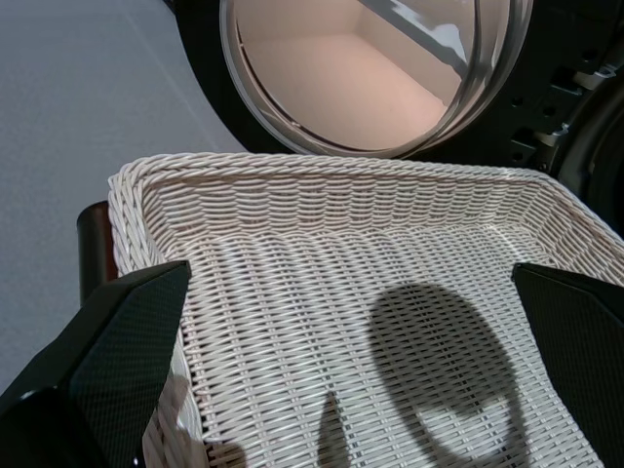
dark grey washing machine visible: Yes.
